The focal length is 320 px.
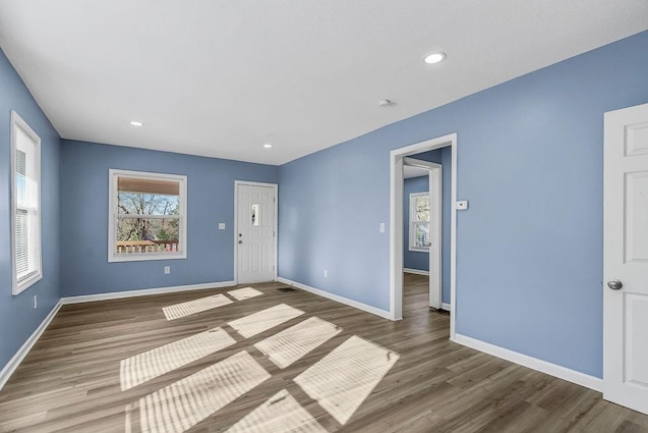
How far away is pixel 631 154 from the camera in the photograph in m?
2.17

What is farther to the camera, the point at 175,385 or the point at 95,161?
the point at 95,161

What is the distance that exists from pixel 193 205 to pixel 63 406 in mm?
4211

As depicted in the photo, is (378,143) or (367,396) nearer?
(367,396)

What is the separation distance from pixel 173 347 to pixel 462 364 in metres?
2.79

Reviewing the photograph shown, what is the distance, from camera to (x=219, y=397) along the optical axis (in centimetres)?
231

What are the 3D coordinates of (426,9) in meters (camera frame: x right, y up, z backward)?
(0.64, 1.29, -2.00)

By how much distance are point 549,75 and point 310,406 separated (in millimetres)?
3243

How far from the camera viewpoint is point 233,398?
2.29 m

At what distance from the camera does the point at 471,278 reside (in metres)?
3.28

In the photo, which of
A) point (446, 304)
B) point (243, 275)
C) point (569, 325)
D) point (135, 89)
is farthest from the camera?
point (243, 275)

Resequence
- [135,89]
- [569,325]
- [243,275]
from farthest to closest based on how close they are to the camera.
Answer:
[243,275], [135,89], [569,325]

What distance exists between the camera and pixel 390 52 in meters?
2.51

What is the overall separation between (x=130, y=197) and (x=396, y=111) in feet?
15.3

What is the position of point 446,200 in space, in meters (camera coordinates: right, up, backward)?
(1.86, 0.25, -4.87)

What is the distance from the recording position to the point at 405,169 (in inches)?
287

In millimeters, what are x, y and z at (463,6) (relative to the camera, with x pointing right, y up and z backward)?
(861, 1293, -1975)

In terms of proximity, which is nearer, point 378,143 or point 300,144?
point 378,143

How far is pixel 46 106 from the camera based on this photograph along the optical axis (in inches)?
144

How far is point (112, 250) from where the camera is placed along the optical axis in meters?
5.34

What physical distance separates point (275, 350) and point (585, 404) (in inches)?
97.9

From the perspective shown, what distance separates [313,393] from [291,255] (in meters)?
4.33

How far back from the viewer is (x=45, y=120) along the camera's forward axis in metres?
3.95
